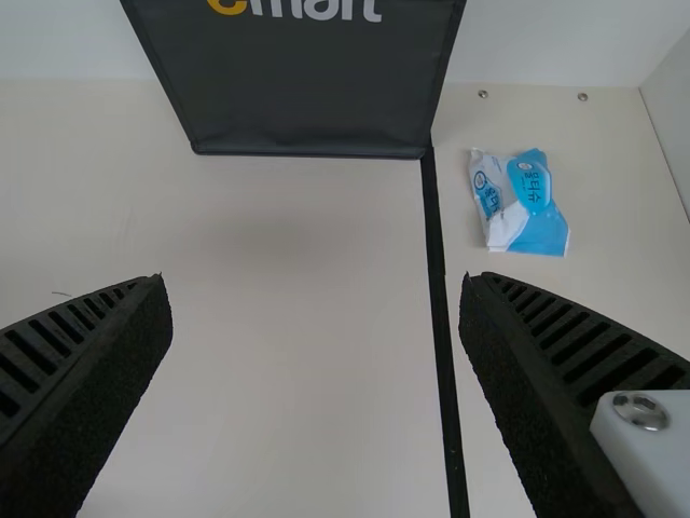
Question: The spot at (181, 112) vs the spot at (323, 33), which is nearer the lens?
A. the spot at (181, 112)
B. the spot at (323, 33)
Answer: B

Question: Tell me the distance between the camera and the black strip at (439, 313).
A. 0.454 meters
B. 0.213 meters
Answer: A

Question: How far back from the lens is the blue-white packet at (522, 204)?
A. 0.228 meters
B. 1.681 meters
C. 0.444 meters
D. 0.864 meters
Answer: C

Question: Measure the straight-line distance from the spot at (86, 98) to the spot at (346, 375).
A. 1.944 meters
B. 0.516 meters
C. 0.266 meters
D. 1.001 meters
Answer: B

